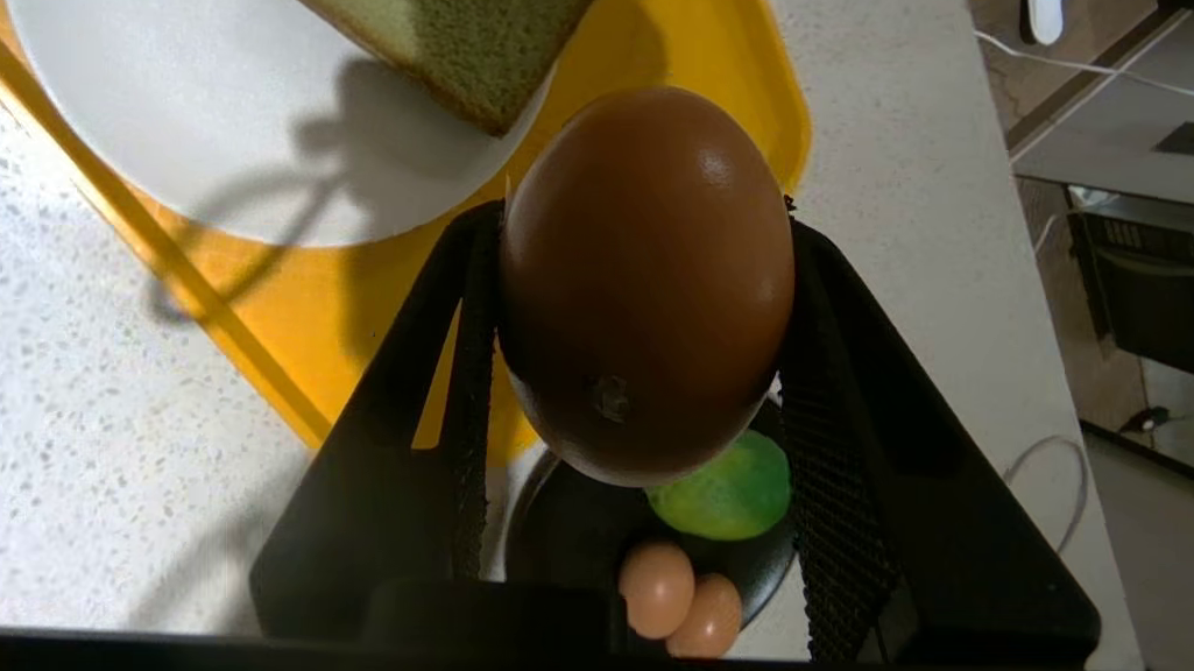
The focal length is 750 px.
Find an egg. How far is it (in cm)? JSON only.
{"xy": [657, 581], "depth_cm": 41.4}
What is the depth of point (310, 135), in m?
0.31
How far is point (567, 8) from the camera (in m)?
0.30
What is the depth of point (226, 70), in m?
0.29
